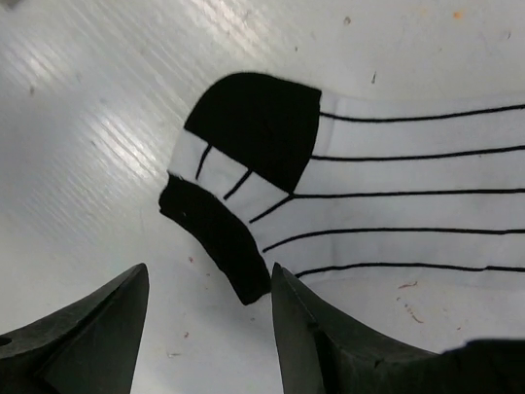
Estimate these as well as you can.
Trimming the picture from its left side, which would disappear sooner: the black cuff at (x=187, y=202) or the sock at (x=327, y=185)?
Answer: The black cuff
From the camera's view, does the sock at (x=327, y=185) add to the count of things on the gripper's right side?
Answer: Yes
